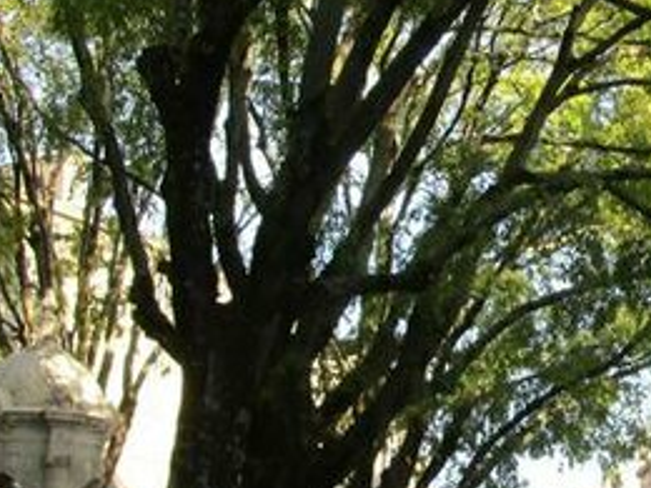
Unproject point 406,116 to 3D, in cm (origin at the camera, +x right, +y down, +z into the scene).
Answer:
(103, -159, 2037)

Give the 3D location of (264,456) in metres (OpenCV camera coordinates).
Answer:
(-0.61, 2.21, 17.23)

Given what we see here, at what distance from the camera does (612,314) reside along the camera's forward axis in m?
19.6

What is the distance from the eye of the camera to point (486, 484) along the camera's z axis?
32.4 metres

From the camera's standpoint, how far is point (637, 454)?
33.1 meters

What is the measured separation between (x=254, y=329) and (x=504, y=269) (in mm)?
10992

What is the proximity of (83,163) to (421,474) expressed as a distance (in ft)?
29.9

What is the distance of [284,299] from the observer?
1096 cm

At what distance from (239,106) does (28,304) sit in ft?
45.8

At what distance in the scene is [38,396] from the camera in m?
25.0

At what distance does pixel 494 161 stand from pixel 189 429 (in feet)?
32.2

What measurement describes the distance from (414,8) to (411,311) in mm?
6721

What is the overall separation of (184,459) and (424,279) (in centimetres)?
238

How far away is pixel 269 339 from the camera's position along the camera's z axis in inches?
429

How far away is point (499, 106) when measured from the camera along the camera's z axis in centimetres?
2382

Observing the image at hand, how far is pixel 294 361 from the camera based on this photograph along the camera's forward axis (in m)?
16.4

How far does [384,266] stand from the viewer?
21.2 metres

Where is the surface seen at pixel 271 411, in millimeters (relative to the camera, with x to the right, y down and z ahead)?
(-525, 1711, 16884)
